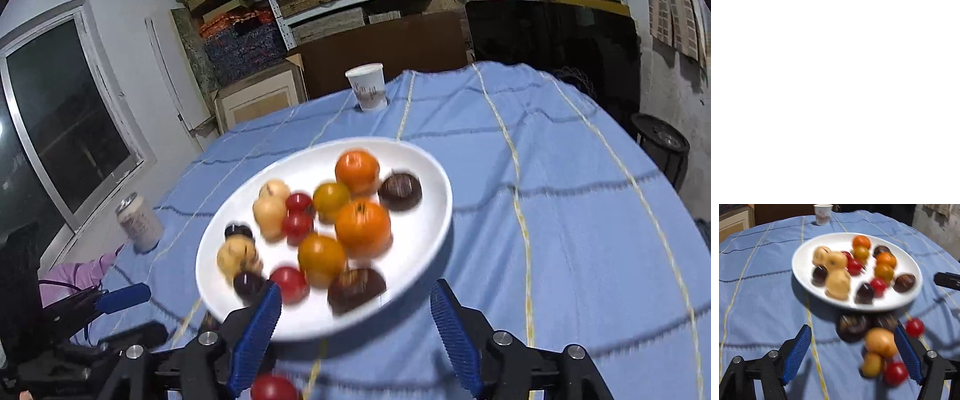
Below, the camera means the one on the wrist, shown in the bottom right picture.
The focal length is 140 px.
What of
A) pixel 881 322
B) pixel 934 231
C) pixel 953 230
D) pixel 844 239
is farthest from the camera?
pixel 934 231

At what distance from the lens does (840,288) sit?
193 mm

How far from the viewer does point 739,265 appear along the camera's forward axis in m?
0.283

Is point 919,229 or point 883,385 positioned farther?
point 919,229

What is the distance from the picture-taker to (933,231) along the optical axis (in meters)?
1.194

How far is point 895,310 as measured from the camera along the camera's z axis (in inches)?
8.46

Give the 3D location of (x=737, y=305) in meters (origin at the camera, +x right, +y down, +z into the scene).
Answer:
(-0.190, 0.011, 0.202)

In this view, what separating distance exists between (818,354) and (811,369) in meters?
0.022

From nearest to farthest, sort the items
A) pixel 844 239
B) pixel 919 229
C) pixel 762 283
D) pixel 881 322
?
pixel 881 322
pixel 762 283
pixel 844 239
pixel 919 229

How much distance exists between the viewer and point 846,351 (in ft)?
0.548

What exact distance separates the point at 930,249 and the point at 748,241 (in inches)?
26.69

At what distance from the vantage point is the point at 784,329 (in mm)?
183

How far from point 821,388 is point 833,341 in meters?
0.065

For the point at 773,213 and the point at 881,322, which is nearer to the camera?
the point at 881,322

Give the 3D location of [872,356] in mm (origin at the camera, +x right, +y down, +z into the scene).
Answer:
(36, 62, 141)

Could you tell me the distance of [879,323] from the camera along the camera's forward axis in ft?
0.570

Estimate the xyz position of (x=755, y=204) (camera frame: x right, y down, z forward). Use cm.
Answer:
(-82.8, -87.8, 84.8)

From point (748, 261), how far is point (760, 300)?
0.550 ft

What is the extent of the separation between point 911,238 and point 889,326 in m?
0.441

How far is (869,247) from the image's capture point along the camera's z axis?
11.43 inches

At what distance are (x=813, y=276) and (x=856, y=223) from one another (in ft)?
1.420

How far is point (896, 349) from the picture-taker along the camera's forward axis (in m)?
0.136
